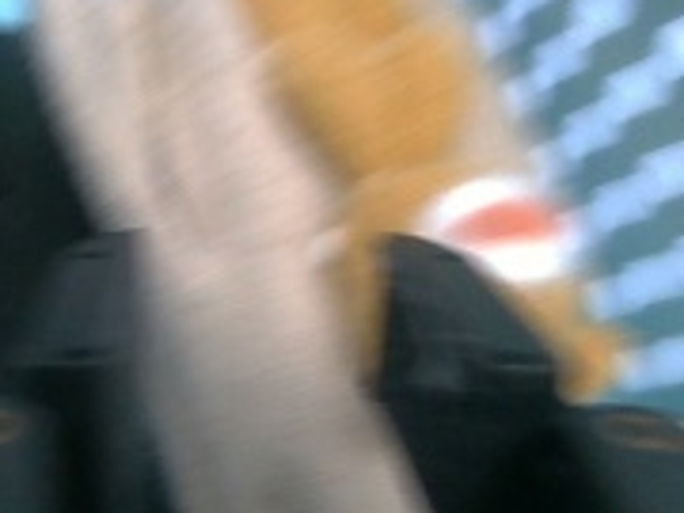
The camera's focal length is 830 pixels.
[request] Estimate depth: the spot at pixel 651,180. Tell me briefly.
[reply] Maybe 154 mm.
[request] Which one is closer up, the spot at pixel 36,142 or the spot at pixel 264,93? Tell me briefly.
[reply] Looks like the spot at pixel 264,93.
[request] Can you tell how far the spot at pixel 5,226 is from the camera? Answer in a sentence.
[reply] It's 146 mm away.
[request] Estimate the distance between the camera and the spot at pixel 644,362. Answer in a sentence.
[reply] I'd estimate 165 mm.
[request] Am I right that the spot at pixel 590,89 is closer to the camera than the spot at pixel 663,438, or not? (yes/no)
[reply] no
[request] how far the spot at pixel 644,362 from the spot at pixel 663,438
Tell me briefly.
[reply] Around 90 mm, point to point.
